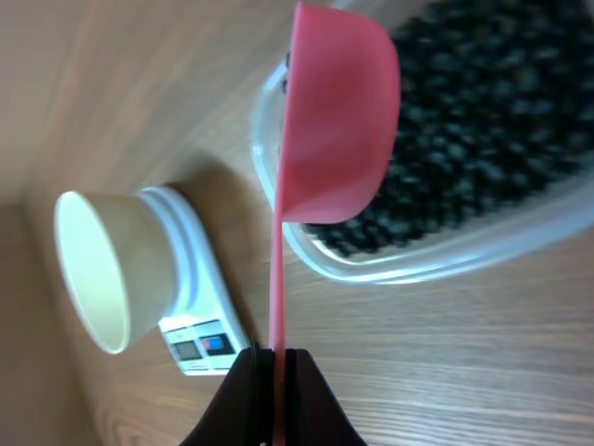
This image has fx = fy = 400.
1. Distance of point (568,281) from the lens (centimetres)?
Around 19.9 centimetres
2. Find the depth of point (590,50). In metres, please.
Around 0.145 metres
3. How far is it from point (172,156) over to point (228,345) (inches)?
Around 8.1 inches
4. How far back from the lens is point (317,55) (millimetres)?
Around 118 millimetres
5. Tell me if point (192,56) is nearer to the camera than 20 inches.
Yes
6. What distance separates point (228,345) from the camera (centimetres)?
Around 39.5 centimetres
